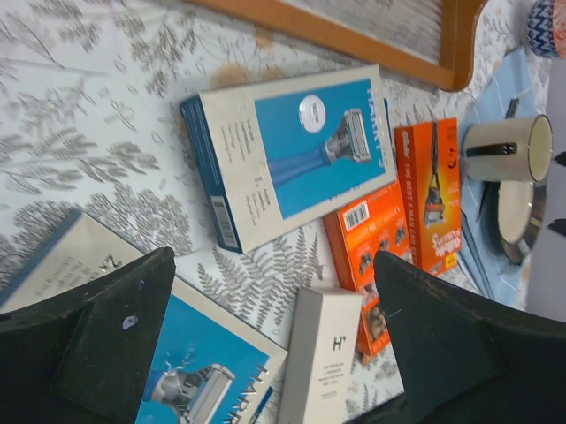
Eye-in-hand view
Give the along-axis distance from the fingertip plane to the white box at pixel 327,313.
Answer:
0.048 m from the fingertips.
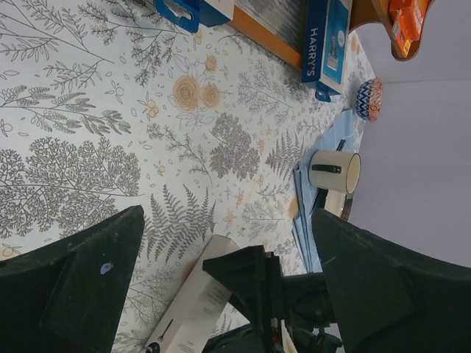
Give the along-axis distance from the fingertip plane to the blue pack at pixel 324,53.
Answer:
0.370 m from the fingertips.
